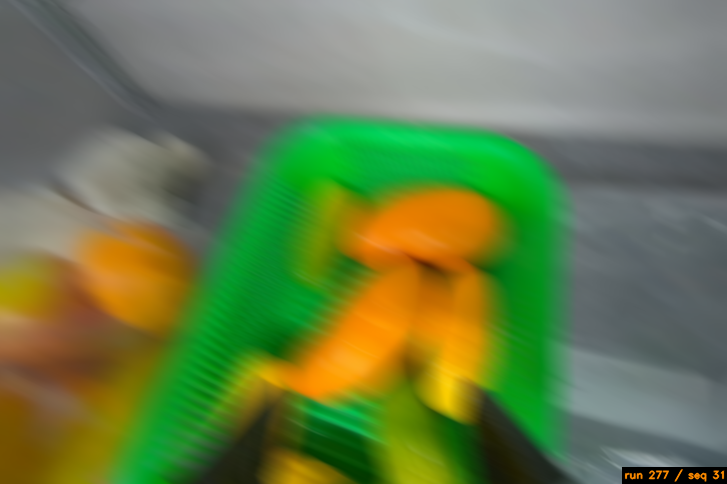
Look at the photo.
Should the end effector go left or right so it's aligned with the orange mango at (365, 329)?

Left

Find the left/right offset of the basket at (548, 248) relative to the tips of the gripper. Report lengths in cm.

Right by 11.9 centimetres

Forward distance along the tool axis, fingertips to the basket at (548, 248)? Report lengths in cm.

10.9 centimetres

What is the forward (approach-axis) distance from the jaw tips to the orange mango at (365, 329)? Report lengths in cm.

10.6 centimetres

